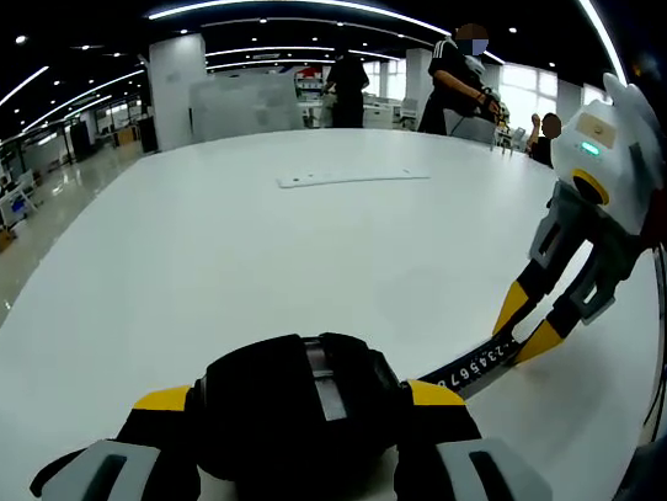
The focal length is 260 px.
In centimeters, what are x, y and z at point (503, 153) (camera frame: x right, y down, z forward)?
(91.3, -52.7, 110.1)

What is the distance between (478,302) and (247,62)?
687.2 centimetres

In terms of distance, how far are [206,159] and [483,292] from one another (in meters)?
0.676

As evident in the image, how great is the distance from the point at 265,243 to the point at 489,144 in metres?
1.547

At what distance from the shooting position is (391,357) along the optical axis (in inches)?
6.61

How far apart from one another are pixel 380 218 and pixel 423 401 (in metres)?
0.276

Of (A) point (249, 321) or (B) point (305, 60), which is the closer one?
(A) point (249, 321)

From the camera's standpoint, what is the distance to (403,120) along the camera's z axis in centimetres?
488.9

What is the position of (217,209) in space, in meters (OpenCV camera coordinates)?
(-0.166, -0.061, 0.346)

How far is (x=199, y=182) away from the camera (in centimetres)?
45.0

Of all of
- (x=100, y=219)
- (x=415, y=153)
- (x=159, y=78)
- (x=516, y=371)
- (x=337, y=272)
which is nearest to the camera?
(x=516, y=371)

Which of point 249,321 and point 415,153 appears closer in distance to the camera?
point 249,321

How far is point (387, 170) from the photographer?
522 mm

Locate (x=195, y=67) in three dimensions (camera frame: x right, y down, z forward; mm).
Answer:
(-2122, -3068, 3023)

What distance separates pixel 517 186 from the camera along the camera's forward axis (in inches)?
23.08

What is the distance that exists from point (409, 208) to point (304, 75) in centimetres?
634.9

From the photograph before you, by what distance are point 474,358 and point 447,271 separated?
114mm

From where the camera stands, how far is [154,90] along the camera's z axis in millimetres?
2719

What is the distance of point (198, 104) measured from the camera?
0.836 meters

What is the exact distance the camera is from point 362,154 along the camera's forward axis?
0.630 metres

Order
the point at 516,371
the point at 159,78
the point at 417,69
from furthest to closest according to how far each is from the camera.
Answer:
the point at 417,69, the point at 159,78, the point at 516,371

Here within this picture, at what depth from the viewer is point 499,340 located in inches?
6.54

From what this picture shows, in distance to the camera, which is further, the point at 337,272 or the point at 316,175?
the point at 316,175
